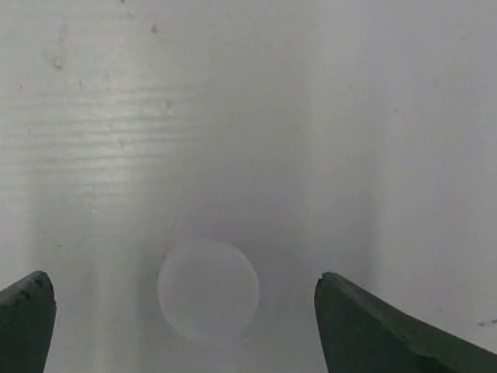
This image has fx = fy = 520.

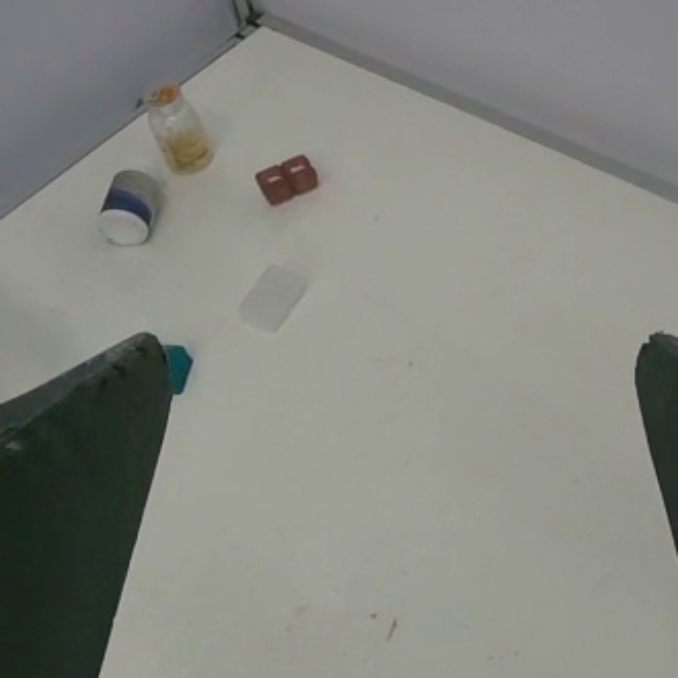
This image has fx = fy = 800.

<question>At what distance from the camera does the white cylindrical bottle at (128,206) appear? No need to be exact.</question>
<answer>The z-distance from the camera to the white cylindrical bottle at (128,206) is 80 cm.</answer>
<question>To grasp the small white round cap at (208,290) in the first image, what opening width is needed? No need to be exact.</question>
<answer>The span of the small white round cap at (208,290) in the first image from edge to edge is 4 cm.</answer>
